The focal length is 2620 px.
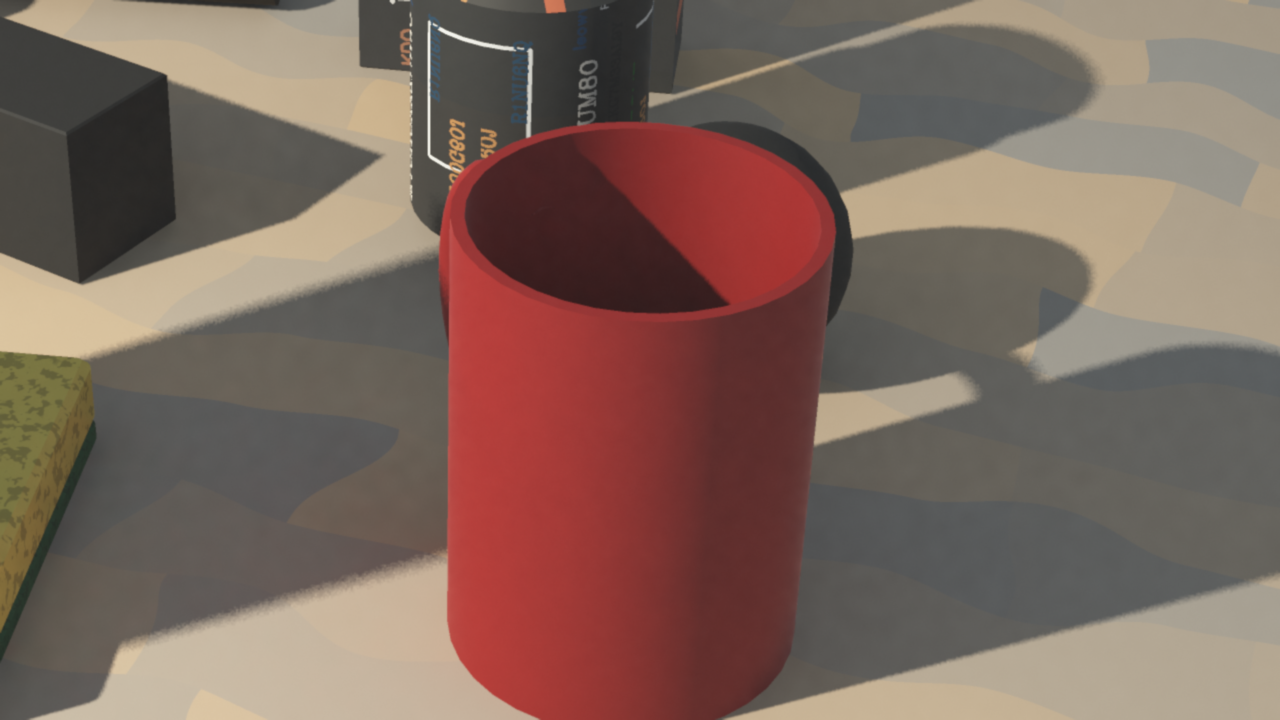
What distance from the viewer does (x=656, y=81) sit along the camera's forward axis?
822 mm

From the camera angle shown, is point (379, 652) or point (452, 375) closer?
point (452, 375)

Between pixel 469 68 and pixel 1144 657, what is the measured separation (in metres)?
0.237

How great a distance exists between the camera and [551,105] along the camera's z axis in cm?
70.3

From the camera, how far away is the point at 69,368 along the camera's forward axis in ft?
2.108

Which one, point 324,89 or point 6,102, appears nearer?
point 6,102

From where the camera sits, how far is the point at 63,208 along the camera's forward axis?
706 millimetres

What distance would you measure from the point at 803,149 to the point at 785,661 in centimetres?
14.6

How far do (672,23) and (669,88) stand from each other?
0.023 m

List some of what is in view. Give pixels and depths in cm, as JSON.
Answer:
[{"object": "mug", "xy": [630, 421], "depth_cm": 53.1}]

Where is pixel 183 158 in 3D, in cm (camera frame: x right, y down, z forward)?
(-13.5, -6.0, 77.7)

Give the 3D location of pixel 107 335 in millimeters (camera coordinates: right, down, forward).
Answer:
(-142, -7, 698)

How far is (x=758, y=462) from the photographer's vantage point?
54.8cm

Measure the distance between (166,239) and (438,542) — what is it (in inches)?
6.22

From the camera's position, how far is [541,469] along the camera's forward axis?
543mm

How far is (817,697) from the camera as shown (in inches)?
23.29

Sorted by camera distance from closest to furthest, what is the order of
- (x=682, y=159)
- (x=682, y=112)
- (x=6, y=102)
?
(x=682, y=159)
(x=6, y=102)
(x=682, y=112)

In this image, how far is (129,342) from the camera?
69.6 cm
